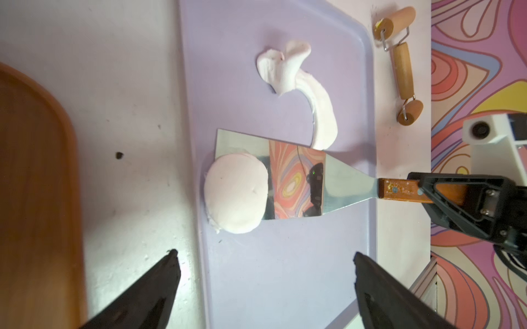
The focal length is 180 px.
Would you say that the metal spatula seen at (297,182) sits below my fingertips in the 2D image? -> No.
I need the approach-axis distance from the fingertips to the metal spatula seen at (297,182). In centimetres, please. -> I'd say 10.4 cm.
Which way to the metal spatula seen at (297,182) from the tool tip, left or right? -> My answer: right.
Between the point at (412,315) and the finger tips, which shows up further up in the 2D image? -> In the 2D image, the finger tips appear further up.
